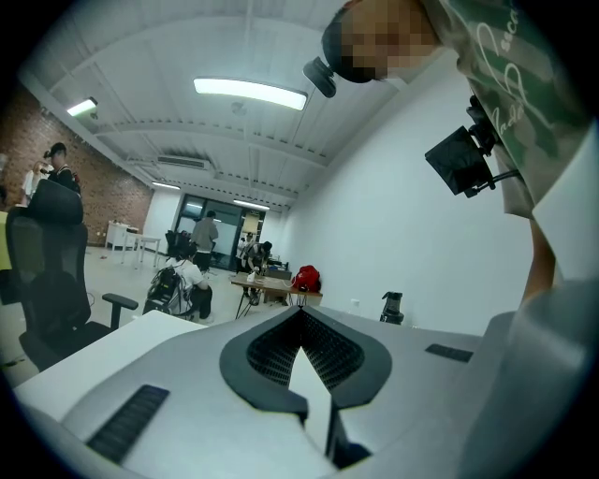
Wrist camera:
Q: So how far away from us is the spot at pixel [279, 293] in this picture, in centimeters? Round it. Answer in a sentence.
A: Seen from the camera, the spot at pixel [279, 293] lies at a depth of 303 cm.
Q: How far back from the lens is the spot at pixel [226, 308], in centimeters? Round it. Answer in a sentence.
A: The spot at pixel [226, 308] appears at a camera distance of 208 cm.
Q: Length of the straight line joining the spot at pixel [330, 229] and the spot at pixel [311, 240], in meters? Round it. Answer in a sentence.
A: The distance from the spot at pixel [330, 229] to the spot at pixel [311, 240] is 0.62 m.
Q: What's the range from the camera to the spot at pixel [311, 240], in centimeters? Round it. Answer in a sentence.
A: Looking through the camera, the spot at pixel [311, 240] is about 231 cm away.
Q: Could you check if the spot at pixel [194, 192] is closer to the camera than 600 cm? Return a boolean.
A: True
